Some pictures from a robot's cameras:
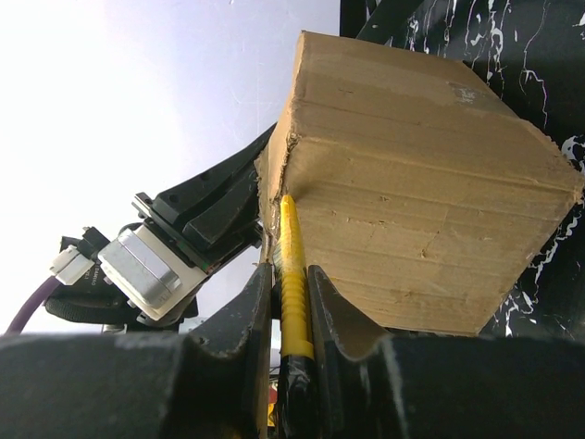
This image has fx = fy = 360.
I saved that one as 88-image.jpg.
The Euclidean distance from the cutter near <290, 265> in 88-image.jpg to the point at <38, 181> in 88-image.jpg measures 85.7 centimetres.
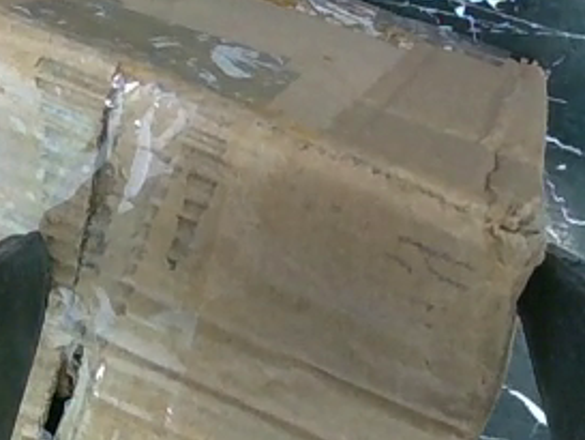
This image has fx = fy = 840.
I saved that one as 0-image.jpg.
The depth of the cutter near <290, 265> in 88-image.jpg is 13.2 centimetres.
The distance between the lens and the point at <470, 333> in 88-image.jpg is 28.6 centimetres.
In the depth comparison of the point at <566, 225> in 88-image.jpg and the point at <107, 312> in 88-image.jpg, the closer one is the point at <566, 225> in 88-image.jpg.
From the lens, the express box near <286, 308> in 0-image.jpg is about 13.5 centimetres away.
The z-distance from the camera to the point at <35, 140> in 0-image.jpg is 13.8 centimetres.
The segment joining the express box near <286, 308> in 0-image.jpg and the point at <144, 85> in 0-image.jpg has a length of 4.2 centimetres.
